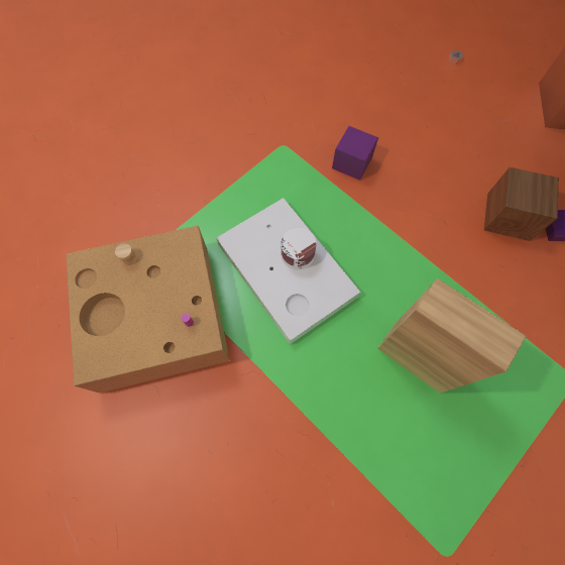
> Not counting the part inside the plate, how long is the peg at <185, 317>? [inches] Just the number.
0.7
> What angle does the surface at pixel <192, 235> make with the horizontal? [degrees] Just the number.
0
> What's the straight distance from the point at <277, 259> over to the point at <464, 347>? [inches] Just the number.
8.6
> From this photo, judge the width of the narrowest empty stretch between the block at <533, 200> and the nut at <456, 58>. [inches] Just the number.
8.7
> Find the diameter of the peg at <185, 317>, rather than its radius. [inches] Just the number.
0.3
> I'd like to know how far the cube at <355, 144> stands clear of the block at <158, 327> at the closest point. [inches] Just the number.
7.5
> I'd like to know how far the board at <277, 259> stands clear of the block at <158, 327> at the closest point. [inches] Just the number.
0.5
